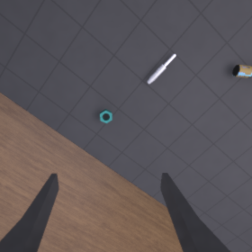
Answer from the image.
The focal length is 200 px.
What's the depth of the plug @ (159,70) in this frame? About 0.254 m.
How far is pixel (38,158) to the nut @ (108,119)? About 0.942 m.
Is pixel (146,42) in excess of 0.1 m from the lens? Yes.
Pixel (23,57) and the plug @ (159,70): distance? About 0.169 m.
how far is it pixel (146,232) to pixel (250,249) About 1.070 m.
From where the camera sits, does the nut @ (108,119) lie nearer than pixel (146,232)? Yes.
